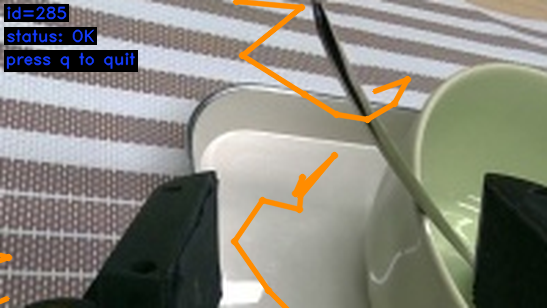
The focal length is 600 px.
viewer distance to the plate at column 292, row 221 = 21.1 cm
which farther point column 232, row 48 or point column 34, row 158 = Point column 232, row 48
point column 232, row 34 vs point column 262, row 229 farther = Point column 232, row 34
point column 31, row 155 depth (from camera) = 18.9 cm
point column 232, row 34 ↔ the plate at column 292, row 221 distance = 8.7 cm
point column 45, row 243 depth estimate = 17.5 cm
